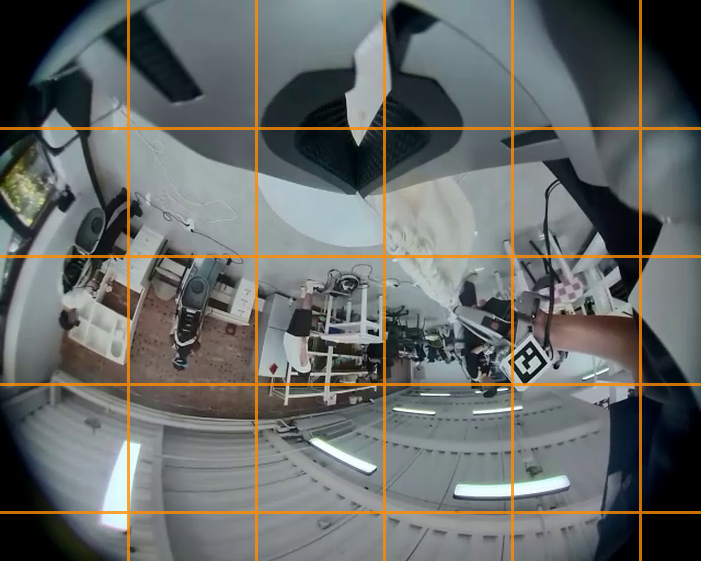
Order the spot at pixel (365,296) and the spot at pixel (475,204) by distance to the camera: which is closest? the spot at pixel (475,204)
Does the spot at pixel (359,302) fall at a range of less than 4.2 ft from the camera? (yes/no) no
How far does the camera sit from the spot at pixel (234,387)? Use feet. 7.2 ft
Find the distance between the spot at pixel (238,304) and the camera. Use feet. 7.6 ft
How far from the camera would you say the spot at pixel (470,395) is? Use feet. 14.1 ft
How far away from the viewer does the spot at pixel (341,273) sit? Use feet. 7.0 ft
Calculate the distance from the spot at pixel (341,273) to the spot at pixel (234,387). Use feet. 9.1 ft
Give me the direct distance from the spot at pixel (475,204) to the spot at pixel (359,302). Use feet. 7.9 ft
